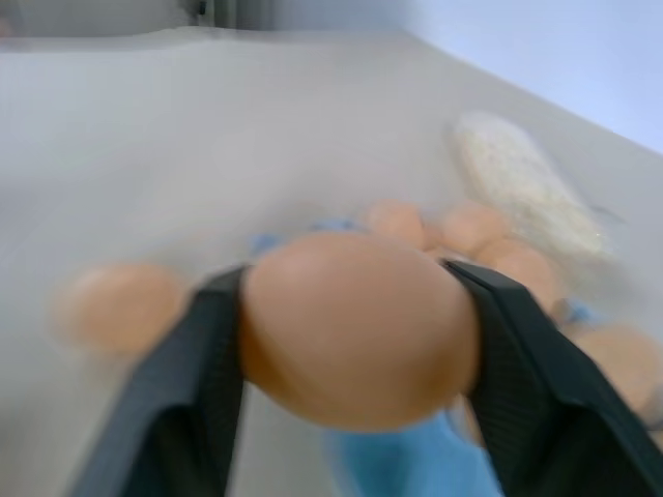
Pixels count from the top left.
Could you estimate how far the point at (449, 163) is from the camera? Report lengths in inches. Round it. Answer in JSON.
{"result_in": 14}
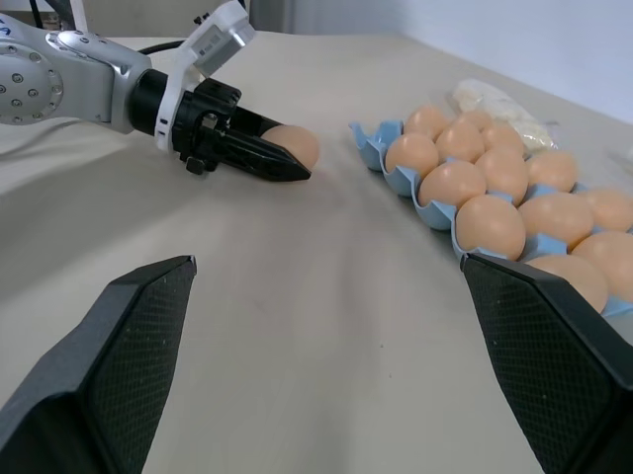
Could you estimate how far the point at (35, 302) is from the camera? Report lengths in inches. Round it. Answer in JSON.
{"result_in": 8}
